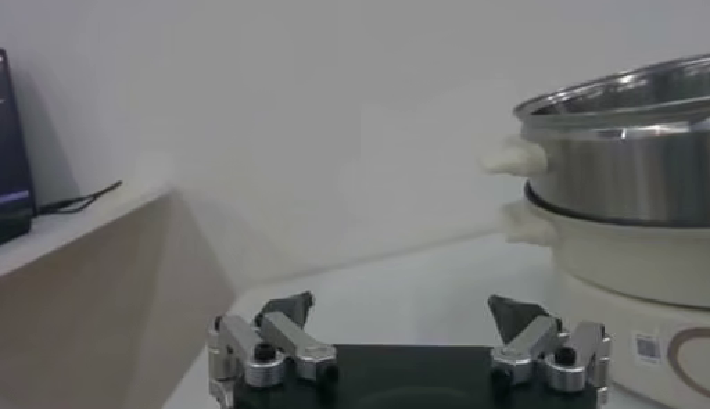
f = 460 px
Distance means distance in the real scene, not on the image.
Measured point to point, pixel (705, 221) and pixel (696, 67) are 10.6 inches apart.
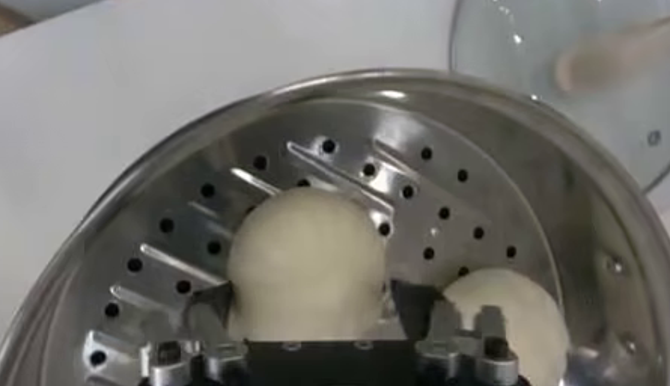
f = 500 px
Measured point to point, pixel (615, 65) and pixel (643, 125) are 3.5 inches apart.
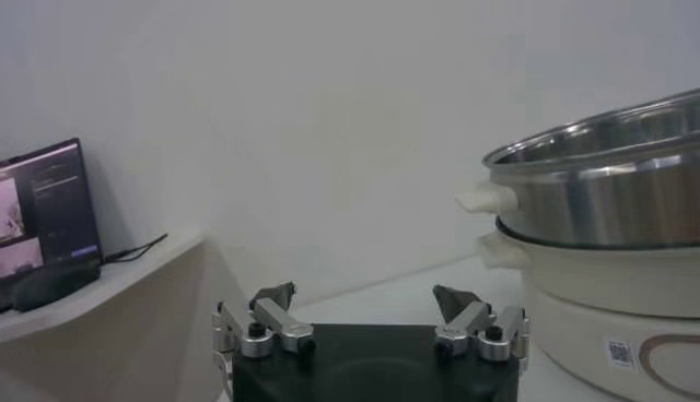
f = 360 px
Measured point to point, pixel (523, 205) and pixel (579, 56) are 18.9 inches apart.
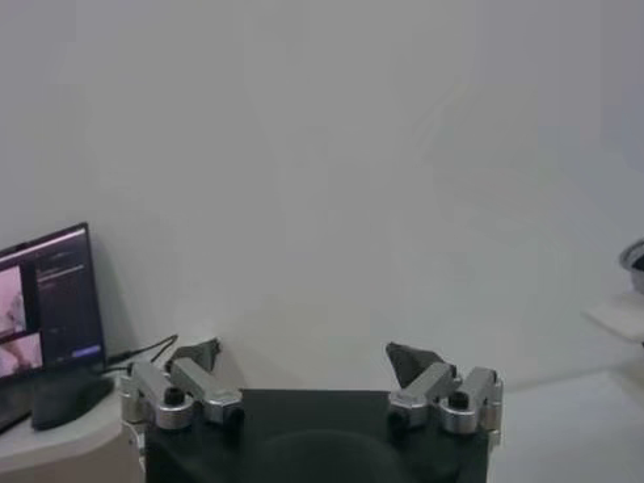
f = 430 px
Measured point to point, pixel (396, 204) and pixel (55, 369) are 25.5 inches apart.
